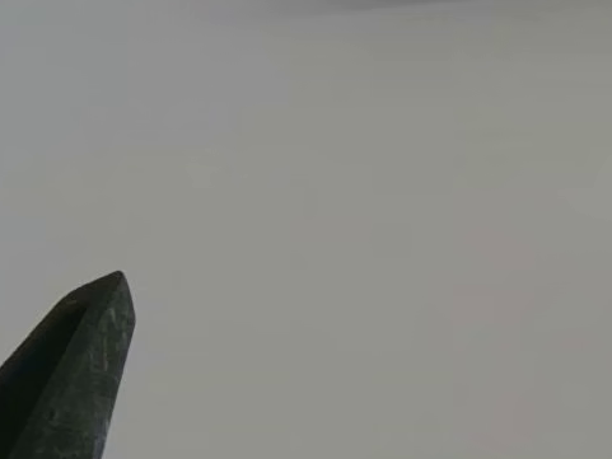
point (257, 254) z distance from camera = 28 centimeters.
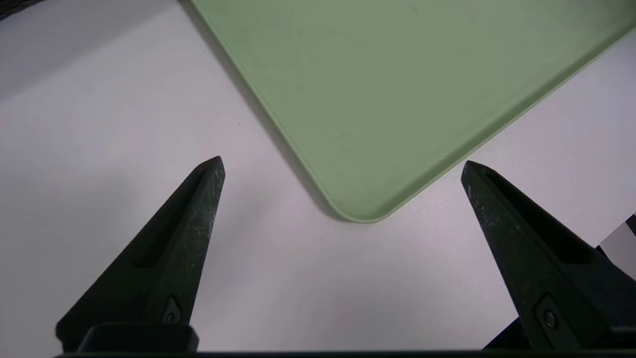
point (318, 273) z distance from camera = 25 centimeters.
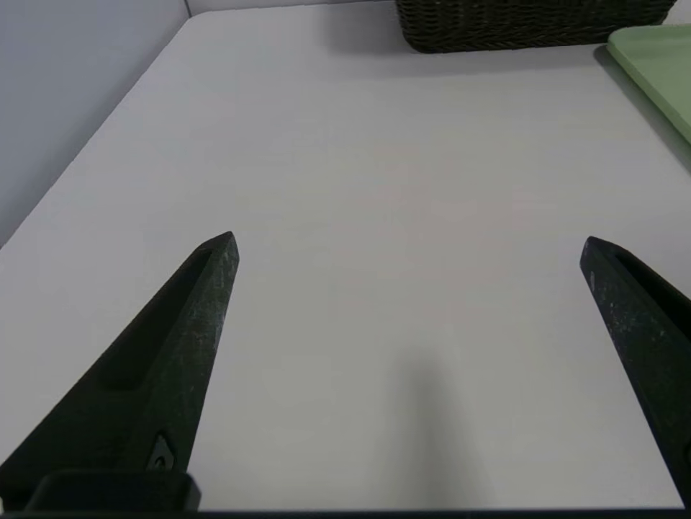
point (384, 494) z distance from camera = 16 centimeters.
